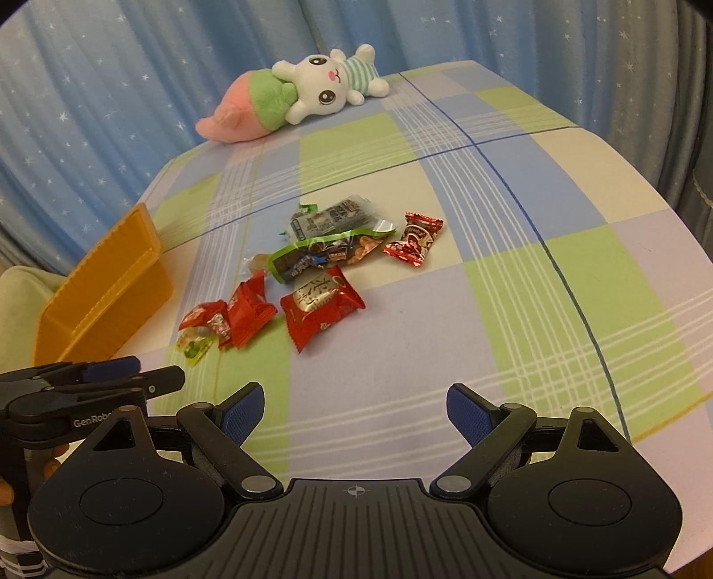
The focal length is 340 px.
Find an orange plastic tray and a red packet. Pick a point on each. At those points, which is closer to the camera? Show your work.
Orange plastic tray: pixel (78, 316), depth ≈ 40.6 cm
Red packet: pixel (328, 298), depth ≈ 24.3 cm
Depths: 24.3 < 40.6
Answer: red packet
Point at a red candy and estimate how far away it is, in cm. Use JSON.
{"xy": [419, 234], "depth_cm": 26.9}
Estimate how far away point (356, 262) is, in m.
0.292
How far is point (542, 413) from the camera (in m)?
0.173
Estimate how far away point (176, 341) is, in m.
0.308
